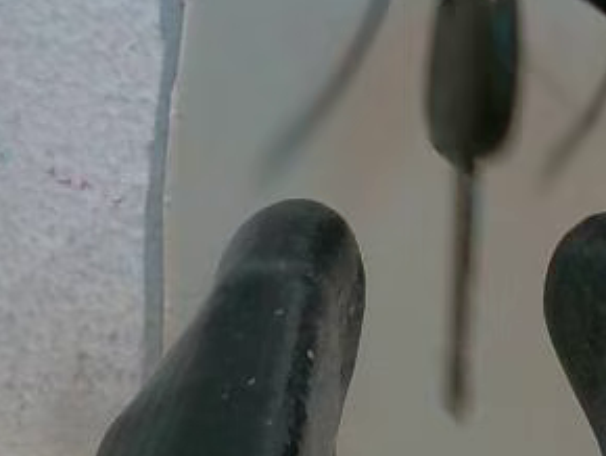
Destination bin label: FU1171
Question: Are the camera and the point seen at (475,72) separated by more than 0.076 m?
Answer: yes

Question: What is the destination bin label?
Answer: FU1171

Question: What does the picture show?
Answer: Two dark, rounded gripper fingers reach over a pale surface, with a blurry dark object with a thin shaft between them and a speckled light area at the left.

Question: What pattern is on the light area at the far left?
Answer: Mottled grey speckles

